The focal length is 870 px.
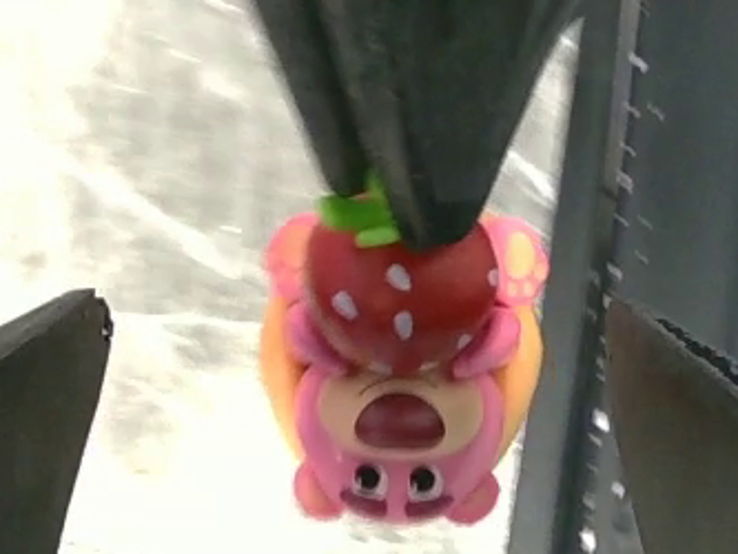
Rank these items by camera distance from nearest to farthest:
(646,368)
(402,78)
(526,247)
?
(402,78) → (646,368) → (526,247)

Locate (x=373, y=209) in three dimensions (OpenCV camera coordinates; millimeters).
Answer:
(1, -10, 122)

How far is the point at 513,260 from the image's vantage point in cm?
14.3

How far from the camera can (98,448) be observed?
0.986 feet

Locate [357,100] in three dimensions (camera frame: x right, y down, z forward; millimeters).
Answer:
(-1, -21, 102)

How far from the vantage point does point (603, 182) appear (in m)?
0.292

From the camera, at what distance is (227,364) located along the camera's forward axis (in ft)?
0.979

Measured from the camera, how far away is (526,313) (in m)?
0.146

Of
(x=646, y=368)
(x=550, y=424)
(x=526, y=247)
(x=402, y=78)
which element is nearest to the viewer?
(x=402, y=78)

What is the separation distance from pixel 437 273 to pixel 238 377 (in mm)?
186

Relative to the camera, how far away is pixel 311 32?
0.097m

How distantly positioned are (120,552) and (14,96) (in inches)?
6.41

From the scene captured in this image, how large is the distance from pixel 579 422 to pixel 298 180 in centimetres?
12.5

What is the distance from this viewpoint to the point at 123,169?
30.4 cm

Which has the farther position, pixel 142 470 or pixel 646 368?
pixel 142 470

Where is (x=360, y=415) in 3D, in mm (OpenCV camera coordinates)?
(-1, 22, 141)

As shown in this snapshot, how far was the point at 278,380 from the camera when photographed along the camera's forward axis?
159 millimetres

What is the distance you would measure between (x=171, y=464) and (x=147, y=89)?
13.0 centimetres

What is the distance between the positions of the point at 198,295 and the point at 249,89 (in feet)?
0.242

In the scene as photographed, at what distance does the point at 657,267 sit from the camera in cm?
28.8

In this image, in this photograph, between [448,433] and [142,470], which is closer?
[448,433]

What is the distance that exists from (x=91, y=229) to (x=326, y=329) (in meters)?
0.194
